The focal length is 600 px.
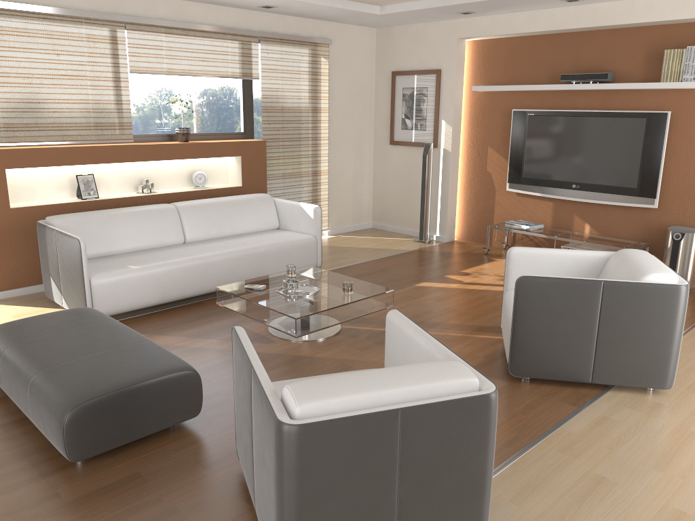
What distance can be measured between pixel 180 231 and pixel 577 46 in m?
4.25

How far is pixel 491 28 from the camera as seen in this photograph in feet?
20.8

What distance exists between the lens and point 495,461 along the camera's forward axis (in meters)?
2.73

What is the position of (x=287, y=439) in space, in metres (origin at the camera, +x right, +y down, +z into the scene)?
(-0.17, 0.52, 1.75)

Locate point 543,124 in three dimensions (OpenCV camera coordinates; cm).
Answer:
(204, -142, 627)

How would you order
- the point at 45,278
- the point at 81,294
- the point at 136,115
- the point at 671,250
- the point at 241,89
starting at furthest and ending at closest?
the point at 241,89
the point at 136,115
the point at 671,250
the point at 45,278
the point at 81,294

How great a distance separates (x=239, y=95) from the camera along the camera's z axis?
656 cm

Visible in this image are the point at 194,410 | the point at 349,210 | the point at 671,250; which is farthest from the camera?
the point at 349,210

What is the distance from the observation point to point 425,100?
7091 mm

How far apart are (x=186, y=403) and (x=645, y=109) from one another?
4.94 meters

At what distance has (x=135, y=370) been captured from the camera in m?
2.82

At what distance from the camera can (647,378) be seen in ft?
11.0

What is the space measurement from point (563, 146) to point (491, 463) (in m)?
4.85

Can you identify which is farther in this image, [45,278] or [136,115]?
[136,115]

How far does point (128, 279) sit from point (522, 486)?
3.10m

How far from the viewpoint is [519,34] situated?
245 inches

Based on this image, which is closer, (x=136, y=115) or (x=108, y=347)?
(x=108, y=347)

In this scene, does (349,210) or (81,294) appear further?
(349,210)

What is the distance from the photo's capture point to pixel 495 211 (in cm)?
696

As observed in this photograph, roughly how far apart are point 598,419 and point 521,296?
2.45 ft

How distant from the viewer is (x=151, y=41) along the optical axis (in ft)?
18.0

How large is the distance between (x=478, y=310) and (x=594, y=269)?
3.53 ft

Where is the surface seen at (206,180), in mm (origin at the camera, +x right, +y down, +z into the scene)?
(-1449, -828, 6193)
